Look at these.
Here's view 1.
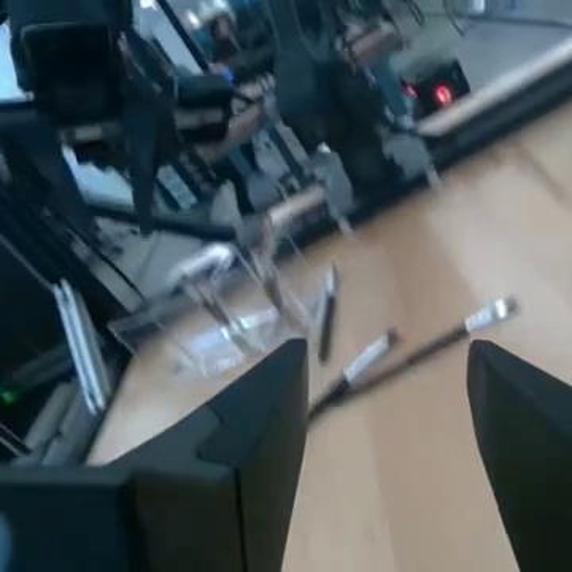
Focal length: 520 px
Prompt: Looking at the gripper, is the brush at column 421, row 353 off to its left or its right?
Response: Pretty sure it's right.

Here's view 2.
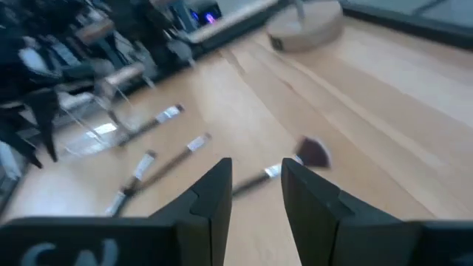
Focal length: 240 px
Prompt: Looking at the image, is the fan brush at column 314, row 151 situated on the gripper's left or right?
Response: right

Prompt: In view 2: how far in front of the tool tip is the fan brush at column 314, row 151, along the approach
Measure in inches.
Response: About 6.0in along the axis.

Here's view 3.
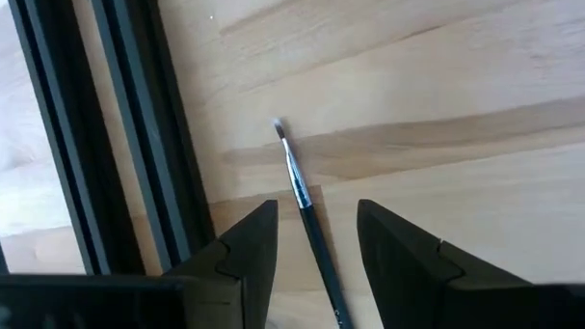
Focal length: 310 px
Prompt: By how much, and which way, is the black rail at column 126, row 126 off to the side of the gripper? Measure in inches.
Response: Around 3.3in to the left.

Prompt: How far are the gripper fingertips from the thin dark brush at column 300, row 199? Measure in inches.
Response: 1.1in from the fingertips.

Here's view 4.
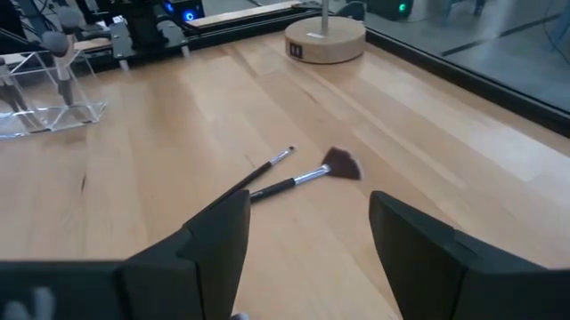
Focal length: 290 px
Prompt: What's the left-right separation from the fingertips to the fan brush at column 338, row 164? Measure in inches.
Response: Looks like 1.8in to the right.

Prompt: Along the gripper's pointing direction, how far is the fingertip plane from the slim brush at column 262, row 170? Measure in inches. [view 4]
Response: The slim brush at column 262, row 170 is 7.1in ahead.

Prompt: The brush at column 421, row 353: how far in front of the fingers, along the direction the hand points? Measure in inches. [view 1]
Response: About 8.7in along the axis.

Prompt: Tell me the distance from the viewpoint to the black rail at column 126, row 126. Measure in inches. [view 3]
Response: 5.9in.

